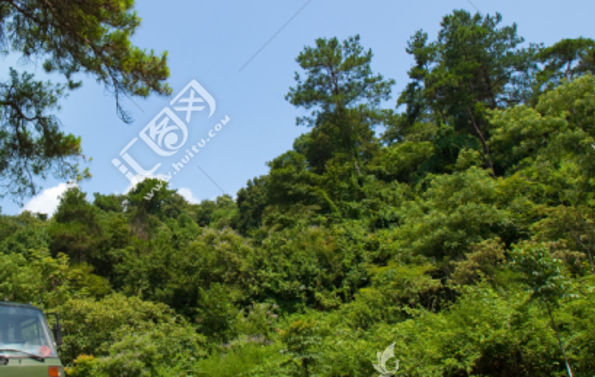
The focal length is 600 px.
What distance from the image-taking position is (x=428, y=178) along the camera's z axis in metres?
41.5

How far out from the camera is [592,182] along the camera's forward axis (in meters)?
25.8

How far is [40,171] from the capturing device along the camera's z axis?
10362mm

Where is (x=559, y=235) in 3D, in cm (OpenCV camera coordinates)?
(869, 148, 2338)

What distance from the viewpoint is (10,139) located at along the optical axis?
1011 centimetres

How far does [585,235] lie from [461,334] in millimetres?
10796

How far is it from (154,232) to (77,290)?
38.3 ft

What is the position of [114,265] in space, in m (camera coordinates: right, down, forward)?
(-12.82, 5.37, 40.58)

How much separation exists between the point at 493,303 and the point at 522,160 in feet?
76.8

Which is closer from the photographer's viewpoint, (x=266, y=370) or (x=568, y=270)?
(x=266, y=370)

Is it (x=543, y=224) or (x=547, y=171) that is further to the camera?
(x=547, y=171)

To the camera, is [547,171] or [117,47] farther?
[547,171]

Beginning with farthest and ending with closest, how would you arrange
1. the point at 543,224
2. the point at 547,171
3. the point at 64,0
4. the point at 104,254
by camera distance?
the point at 104,254 > the point at 547,171 > the point at 543,224 > the point at 64,0

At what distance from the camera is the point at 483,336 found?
13221 millimetres

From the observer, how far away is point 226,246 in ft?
117

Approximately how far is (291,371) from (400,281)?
14.2 m

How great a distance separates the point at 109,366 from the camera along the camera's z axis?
17.7m

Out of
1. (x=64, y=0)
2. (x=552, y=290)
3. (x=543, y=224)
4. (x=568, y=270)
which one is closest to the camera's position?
(x=64, y=0)

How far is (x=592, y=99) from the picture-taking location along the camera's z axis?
1214 inches

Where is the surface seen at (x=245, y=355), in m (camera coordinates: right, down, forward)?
(-1.50, 4.37, 16.27)

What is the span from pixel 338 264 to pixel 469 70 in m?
21.5

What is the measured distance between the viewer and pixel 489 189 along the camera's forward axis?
30.3 metres

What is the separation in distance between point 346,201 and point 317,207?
2175 millimetres
